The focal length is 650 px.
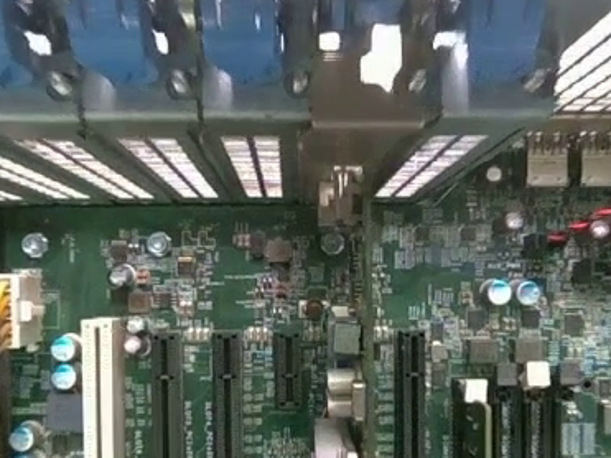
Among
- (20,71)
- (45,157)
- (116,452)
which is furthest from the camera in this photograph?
(116,452)

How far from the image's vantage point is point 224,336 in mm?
212

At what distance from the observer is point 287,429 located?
8.57 inches

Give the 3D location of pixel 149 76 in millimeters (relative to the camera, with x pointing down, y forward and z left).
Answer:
(-25, 112, 26)

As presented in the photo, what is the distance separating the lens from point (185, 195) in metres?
0.207

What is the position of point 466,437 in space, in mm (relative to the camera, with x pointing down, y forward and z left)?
(68, 205, -53)

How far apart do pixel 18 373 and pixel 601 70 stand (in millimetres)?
198

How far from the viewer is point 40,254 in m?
0.221

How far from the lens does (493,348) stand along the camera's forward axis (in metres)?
0.218

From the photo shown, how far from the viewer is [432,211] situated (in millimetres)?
227

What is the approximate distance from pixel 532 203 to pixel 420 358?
2.63 inches

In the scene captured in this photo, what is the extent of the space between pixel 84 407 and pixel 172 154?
0.345 ft

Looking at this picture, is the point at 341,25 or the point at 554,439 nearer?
the point at 341,25

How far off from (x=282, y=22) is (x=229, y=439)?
14.7 centimetres

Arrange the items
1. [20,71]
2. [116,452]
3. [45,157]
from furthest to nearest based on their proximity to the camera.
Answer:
[116,452] → [45,157] → [20,71]

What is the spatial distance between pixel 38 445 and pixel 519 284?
6.79 inches

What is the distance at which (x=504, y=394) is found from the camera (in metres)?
0.205

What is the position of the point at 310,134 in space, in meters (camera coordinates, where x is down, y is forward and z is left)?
(-0.018, 0.128, -0.001)

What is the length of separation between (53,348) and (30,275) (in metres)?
0.025

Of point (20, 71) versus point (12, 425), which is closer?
point (20, 71)

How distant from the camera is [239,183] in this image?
0.187m

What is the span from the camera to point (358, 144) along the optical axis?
13.5 centimetres

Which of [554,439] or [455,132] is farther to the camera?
[554,439]
